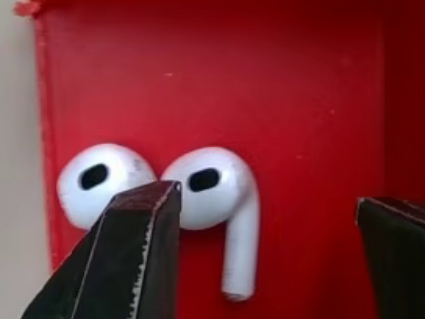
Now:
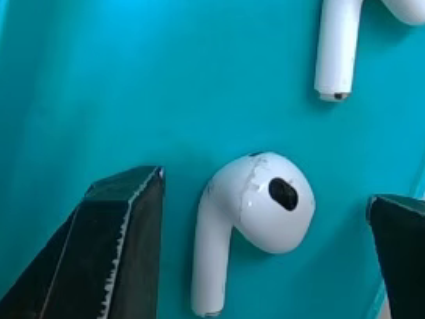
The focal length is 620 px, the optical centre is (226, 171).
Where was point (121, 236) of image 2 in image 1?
on the gripper
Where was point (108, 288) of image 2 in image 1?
on the gripper
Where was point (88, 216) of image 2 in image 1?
on the gripper
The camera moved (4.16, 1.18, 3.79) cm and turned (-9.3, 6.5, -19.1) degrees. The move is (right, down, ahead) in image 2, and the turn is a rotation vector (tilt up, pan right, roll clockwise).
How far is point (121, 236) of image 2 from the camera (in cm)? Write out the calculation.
Match in image 1: it moves with the camera, so can't triangulate
Depth by eye ≈ 7.2 cm
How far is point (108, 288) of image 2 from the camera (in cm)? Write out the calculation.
Match in image 1: it moves with the camera, so can't triangulate
Depth by eye ≈ 6.6 cm
